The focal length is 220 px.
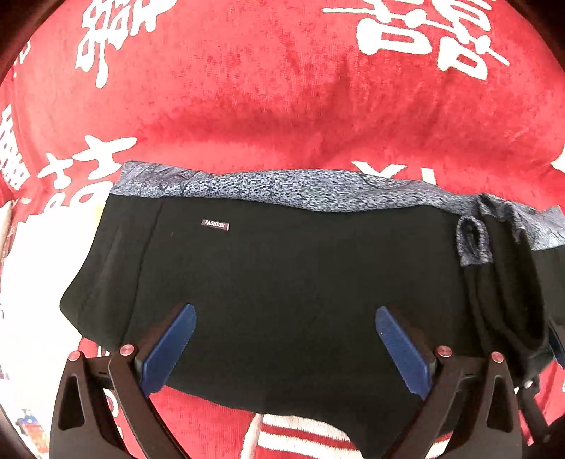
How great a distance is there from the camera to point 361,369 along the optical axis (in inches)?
5.24

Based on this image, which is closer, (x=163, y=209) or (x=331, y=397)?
(x=331, y=397)

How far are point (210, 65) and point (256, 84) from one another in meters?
0.058

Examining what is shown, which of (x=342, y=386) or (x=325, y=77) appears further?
(x=325, y=77)

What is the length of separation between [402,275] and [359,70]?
0.194 meters

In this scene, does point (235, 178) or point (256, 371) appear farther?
point (235, 178)

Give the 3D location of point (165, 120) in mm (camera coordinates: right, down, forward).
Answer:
(-153, -157, 224)

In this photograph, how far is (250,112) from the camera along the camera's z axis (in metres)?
0.213

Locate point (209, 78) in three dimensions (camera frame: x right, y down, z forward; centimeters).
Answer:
(-7.9, -17.6, 18.0)

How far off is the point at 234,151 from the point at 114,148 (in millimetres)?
223

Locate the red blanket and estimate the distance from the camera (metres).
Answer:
[265,88], 0.188 metres

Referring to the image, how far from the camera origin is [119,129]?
0.227m

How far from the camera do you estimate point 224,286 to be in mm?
176

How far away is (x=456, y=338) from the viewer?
0.390 ft

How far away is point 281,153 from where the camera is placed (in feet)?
0.805

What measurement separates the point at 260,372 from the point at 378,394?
93 millimetres

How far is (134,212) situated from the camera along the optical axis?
211 millimetres

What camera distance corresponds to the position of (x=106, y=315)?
0.156m

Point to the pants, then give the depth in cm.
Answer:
(283, 268), 18.0 cm
